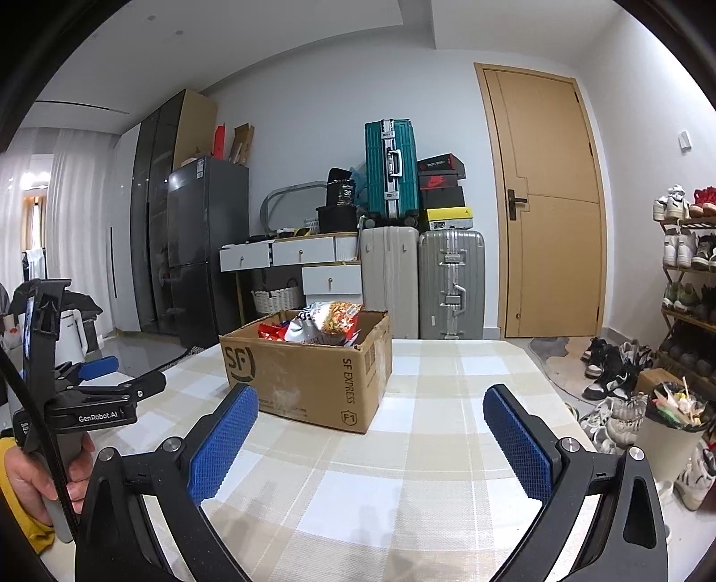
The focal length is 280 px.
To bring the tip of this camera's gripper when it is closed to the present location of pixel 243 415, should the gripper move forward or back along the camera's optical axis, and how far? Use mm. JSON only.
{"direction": "back", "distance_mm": 40}

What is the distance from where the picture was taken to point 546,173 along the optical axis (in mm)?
1735

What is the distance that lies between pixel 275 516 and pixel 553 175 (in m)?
2.587

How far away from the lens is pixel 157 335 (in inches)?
90.39

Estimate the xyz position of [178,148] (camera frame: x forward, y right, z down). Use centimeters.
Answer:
(179.5, -183.3, -154.5)

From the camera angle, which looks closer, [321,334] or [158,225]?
[321,334]

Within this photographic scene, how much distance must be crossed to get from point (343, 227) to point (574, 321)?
2.078 meters

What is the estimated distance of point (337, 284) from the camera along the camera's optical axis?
1.692 m

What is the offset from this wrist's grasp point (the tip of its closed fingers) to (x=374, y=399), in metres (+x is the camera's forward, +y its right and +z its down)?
(0.217, 0.004, 0.079)

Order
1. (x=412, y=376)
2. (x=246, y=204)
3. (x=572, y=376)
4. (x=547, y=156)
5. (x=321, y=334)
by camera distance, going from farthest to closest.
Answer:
(x=246, y=204)
(x=547, y=156)
(x=572, y=376)
(x=412, y=376)
(x=321, y=334)

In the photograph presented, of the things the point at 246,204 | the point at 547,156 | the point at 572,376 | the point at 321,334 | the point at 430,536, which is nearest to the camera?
the point at 430,536

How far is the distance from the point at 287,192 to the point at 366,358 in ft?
7.188

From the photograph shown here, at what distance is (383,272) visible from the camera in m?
1.602

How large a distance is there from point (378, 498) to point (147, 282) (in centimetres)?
312.6

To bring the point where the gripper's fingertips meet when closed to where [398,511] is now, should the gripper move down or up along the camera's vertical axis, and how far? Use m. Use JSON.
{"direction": "down", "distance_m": 0.140}

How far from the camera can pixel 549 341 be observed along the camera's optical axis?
1.893m

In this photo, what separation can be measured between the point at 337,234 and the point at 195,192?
132.3 centimetres

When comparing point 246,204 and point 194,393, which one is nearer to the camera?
point 194,393

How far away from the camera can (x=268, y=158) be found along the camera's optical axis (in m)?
2.111

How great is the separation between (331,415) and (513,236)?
2.073 metres

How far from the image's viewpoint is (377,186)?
1571 millimetres

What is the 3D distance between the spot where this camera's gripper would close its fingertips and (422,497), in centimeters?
16.3

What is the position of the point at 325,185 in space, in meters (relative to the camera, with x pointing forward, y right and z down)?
(1.988, -0.357, -0.982)

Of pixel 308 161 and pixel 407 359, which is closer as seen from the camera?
pixel 407 359

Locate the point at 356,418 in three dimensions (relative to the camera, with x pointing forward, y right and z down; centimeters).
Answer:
(30.9, -1.7, 12.8)

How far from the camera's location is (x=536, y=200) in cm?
180.5

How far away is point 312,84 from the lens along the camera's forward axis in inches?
73.86
